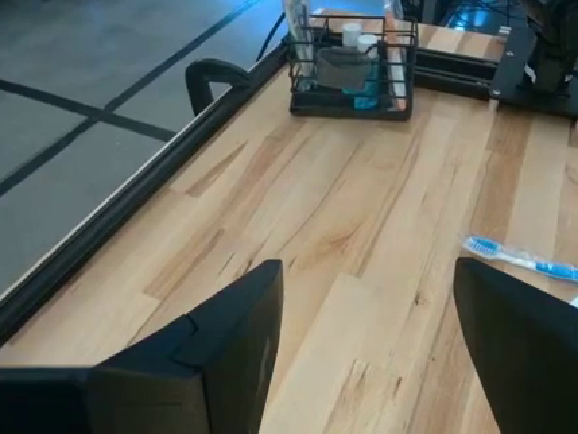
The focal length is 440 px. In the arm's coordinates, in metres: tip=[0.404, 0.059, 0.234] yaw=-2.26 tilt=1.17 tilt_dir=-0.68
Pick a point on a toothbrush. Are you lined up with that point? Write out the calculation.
Toothbrush: pixel (485, 247)
Where the gripper would land if lowered straight down: below the image
Gap right in the image ≈ 0.120 m
Gap up in the image ≈ 0.191 m
Image right, in the arm's axes = (cos(yaw), sin(yaw)) = (cos(-2.26), sin(-2.26)) = (-0.636, -0.772)
Image up, in the arm's axes = (-sin(yaw), cos(yaw)) = (0.772, -0.636)
Move = gap right * image right + gap up * image up = 0.120 * (-0.636, -0.772) + 0.191 * (0.772, -0.636) = (0.071, -0.214) m
Target = tip + move = (0.404, 0.059) + (0.071, -0.214) = (0.475, -0.155) m
Distance to move = sqrt(0.071^2 + (-0.214)^2) = 0.225 m
Lined up (within 0.02 m)? 0.225 >= 0.02, so no
